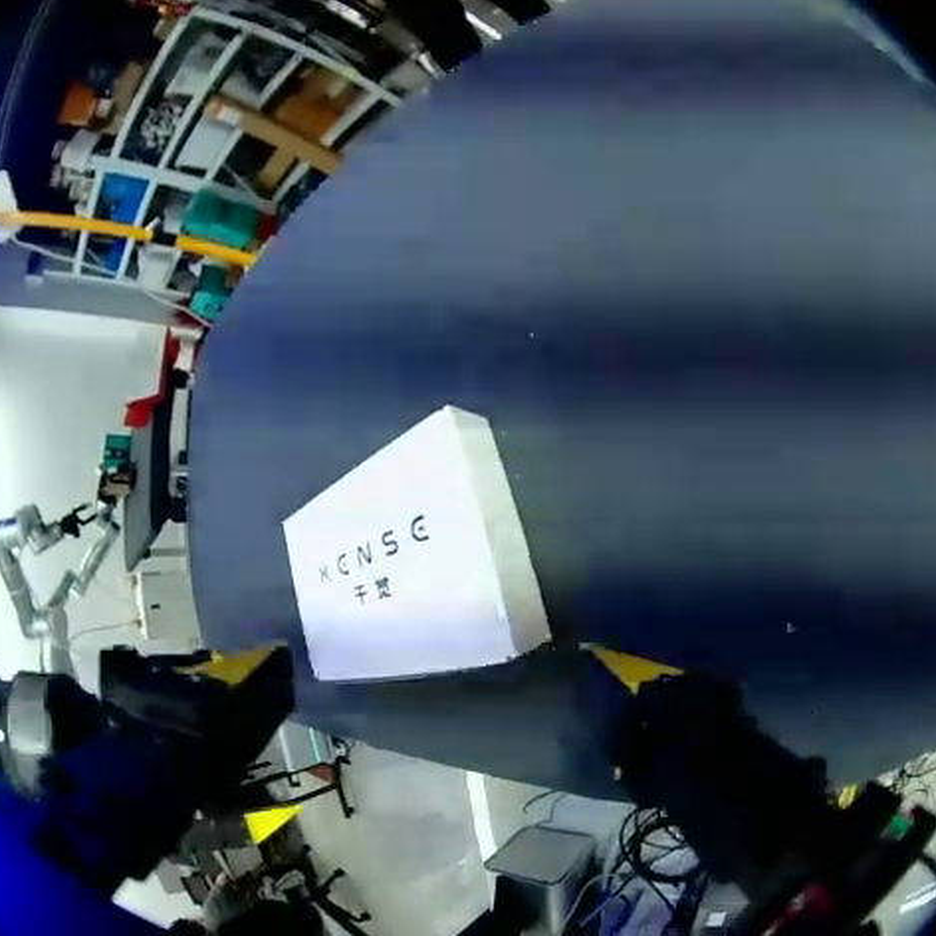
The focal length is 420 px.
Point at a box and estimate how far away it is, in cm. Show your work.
Position in the image: (399, 560)
Endpoints: (377, 450), (439, 674)
Size in the image = sqrt((439 - 377)^2 + (674 - 450)^2) = 232 px
Actual size ≈ 14.8 cm
Distance from the camera = focal length * actual size / size in the image = 420 * 14.8 / 232 = 26.8 cm
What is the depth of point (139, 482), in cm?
134.7
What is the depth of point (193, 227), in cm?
186.4
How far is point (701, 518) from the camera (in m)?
0.171
